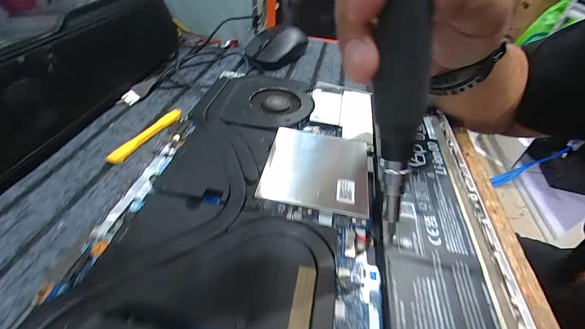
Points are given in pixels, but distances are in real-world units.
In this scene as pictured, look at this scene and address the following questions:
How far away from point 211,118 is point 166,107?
3.10 inches

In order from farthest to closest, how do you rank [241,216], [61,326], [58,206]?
1. [58,206]
2. [241,216]
3. [61,326]

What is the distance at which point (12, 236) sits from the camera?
16.9 cm

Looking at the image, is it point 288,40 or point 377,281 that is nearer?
point 377,281

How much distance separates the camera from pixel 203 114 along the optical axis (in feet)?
0.790

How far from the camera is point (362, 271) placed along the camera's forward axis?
154 millimetres

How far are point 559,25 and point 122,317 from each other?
1.899 metres

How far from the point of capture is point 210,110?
24.7cm

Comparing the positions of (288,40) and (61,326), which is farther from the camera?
(288,40)

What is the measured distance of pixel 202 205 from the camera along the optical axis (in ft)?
0.560

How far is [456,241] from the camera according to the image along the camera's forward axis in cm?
16.8

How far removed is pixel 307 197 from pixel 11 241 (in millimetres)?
184

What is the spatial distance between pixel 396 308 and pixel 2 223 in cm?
24.3

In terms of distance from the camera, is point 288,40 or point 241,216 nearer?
point 241,216

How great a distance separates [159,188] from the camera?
179 mm

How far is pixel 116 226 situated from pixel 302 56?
0.329 m

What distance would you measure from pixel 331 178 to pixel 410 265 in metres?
0.074

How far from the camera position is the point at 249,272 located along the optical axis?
0.144 m

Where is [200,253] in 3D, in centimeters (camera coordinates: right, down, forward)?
(-5.0, 4.8, 14.8)

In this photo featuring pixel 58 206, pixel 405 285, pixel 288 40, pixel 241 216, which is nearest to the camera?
pixel 405 285

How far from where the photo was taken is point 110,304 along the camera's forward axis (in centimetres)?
12.5

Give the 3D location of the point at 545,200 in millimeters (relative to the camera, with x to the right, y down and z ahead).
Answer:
(1177, 168, 1267)

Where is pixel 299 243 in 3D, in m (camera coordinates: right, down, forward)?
(0.004, 0.046, 0.156)
